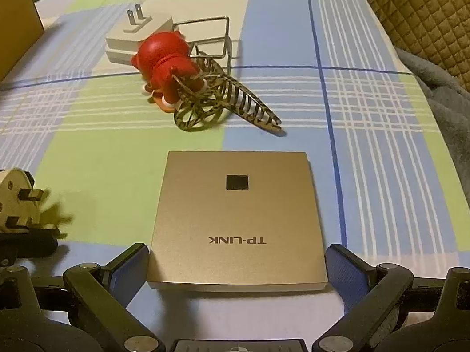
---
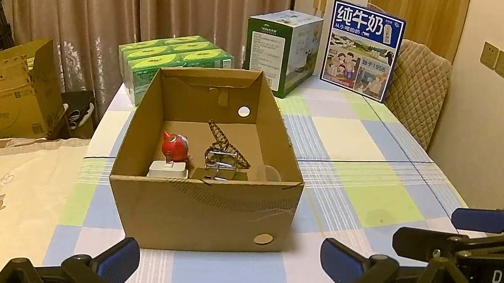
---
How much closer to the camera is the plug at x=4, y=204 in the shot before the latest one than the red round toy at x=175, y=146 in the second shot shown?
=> 294 millimeters
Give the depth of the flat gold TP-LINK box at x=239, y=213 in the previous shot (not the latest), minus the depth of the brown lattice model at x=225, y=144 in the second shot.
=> -400 millimeters
